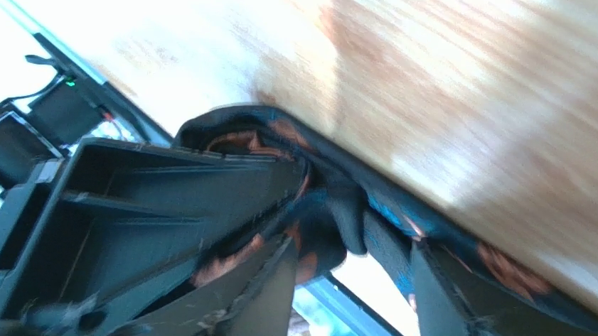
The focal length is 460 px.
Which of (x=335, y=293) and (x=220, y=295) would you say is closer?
(x=220, y=295)

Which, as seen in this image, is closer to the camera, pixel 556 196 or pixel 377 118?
pixel 556 196

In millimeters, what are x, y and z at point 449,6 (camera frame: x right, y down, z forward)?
(24, -26, 72)

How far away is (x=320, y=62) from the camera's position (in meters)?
0.119

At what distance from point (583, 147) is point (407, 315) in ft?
0.686

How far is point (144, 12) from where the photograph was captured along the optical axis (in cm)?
20.7

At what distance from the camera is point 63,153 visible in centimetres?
53.6

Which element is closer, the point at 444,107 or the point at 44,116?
the point at 444,107

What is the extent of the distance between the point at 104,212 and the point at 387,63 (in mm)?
115

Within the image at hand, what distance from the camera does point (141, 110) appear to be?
44.8 cm

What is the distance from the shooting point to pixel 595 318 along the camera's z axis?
0.104 meters

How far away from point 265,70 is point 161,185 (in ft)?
0.191

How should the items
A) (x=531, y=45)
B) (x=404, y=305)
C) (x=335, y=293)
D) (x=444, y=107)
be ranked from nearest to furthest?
1. (x=531, y=45)
2. (x=444, y=107)
3. (x=404, y=305)
4. (x=335, y=293)

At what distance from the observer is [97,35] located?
33.5cm

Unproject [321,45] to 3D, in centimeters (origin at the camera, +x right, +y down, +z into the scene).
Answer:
(0.6, -3.0, 11.3)

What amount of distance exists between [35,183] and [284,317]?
0.105 metres

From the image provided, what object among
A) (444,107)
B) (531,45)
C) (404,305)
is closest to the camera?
(531,45)

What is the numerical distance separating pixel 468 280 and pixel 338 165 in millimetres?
69

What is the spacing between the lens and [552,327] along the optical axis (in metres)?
0.066

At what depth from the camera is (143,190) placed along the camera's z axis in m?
0.173

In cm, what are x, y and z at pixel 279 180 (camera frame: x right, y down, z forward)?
(-0.6, 0.4, 16.1)

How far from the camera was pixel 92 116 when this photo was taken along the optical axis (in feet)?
1.793
